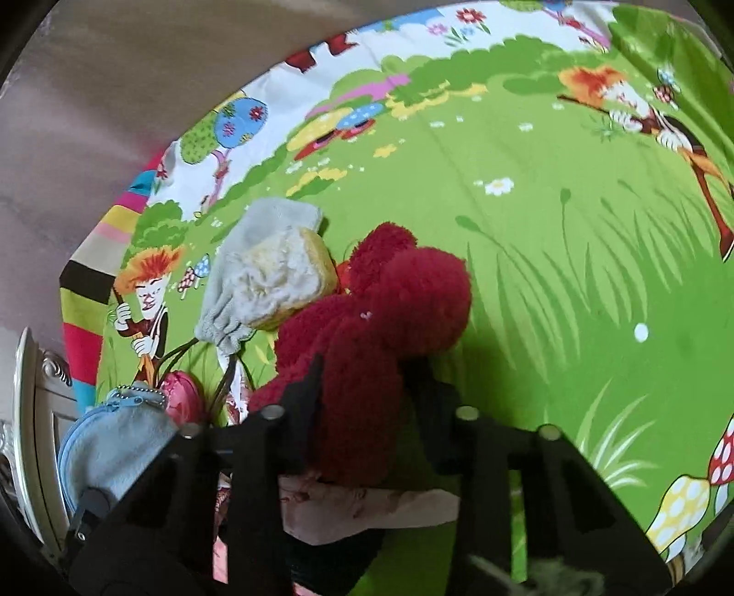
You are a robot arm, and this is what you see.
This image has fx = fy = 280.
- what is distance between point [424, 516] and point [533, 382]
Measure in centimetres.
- Straight-line distance, point [424, 516] to point [533, 382]: 7.9 centimeters.
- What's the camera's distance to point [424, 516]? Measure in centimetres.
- From the lens, point [424, 516] is about 8.8 centimeters away.
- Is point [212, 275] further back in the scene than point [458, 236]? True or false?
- true
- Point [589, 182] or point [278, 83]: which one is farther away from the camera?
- Looking at point [589, 182] and point [278, 83], the one further back is point [278, 83].
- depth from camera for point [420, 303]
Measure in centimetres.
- The photo places point [420, 303] at a depth of 9.0 centimeters.
